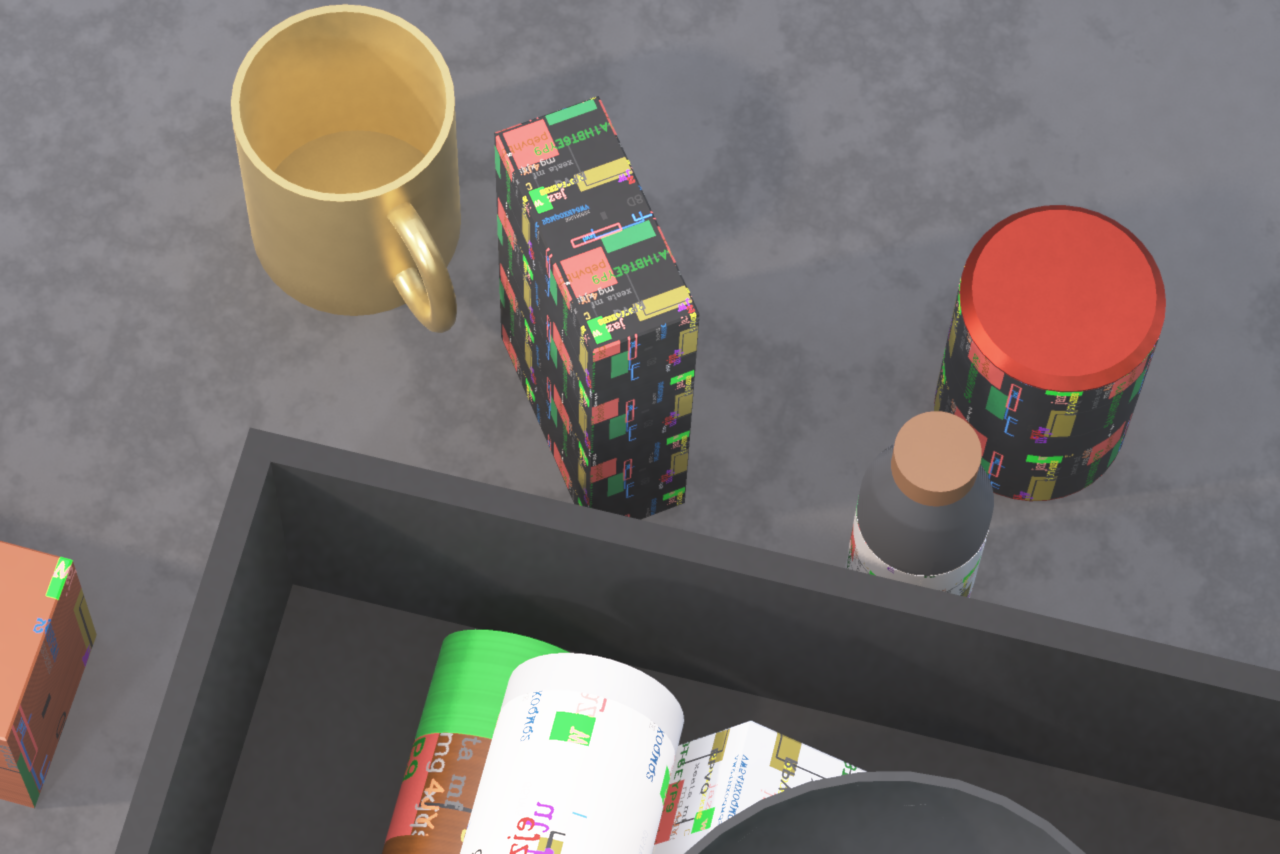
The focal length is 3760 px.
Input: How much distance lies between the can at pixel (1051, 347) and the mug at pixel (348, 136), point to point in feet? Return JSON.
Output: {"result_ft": 1.0}
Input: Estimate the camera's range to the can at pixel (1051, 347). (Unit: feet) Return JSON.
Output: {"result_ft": 4.4}
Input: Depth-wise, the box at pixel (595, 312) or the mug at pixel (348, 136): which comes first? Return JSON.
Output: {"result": "box"}
